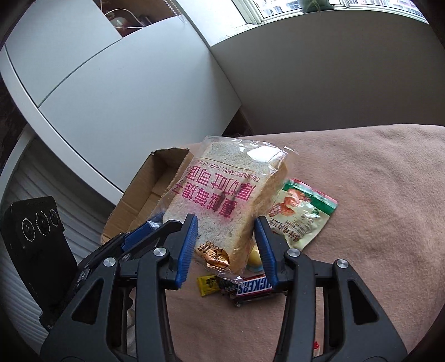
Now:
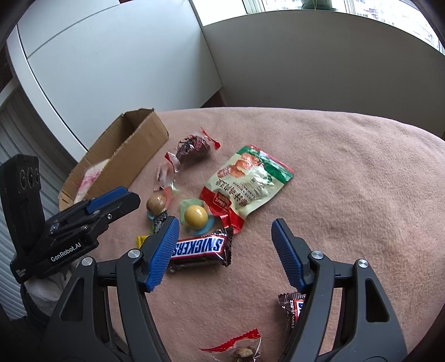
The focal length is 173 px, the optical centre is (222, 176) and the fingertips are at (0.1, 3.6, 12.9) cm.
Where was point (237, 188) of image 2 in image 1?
[290, 226]
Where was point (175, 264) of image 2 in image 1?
[241, 300]
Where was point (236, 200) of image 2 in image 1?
[290, 237]
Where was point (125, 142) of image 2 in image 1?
[170, 188]
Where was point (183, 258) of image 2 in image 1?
[249, 295]
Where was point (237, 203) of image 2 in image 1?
[291, 239]
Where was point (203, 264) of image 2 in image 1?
[268, 297]
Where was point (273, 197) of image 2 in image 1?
[321, 229]
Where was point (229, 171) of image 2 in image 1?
[279, 209]
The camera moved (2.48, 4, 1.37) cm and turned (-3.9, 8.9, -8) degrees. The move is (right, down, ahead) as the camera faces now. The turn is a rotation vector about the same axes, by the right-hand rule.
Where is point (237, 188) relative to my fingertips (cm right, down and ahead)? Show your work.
Match in image 1: (290, 226)
Lens distortion: too large to triangulate
Estimated depth ≈ 17.8 cm
Right of the camera = (x − centre x) × depth / focal length = (237 − 222) × 17.8 / 173 = 1.5 cm
Down from the camera = (y − centre y) × depth / focal length = (188 − 176) × 17.8 / 173 = 1.2 cm
Offset = (right, down, depth) − fingertips = (1.5, 1.2, 17.8) − (0.1, 3.6, 12.9) = (1.4, -2.4, 4.9) cm
If I closed now, would that point be between the fingertips? no
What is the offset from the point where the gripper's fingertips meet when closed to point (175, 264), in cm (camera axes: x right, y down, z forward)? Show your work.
Match in image 1: (241, 300)
Lens distortion: too large to triangulate
Estimated depth ≈ 15.1 cm
Right of the camera ≈ -4.7 cm
Down from the camera ≈ 8.7 cm
Offset = (right, down, depth) − fingertips = (-4.7, 8.7, 15.1) − (0.1, 3.6, 12.9) = (-4.8, 5.1, 2.2) cm
If I closed now, would that point be between the fingertips? no
